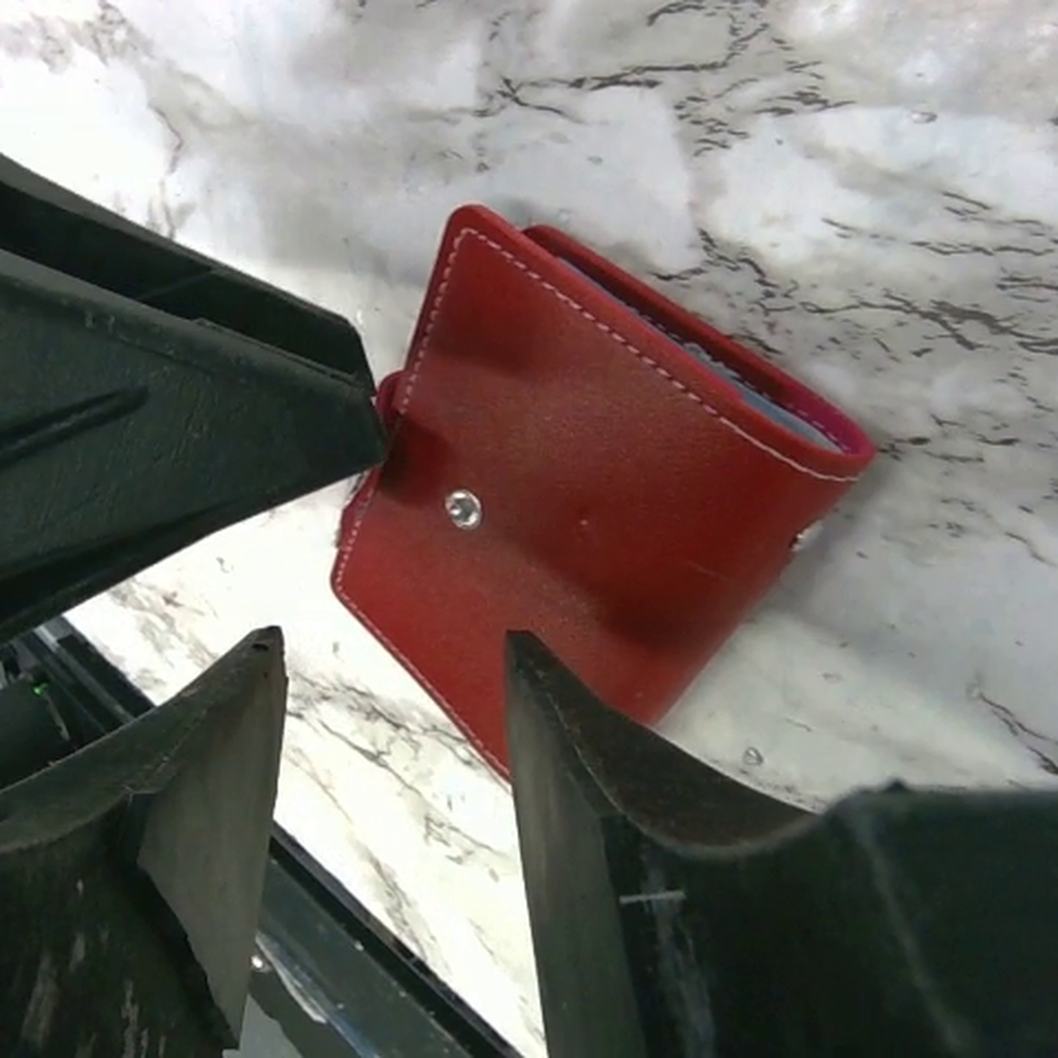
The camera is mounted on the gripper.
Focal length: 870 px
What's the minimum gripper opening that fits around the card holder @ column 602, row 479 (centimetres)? 7.8 cm
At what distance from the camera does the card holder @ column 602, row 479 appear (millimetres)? 145 mm
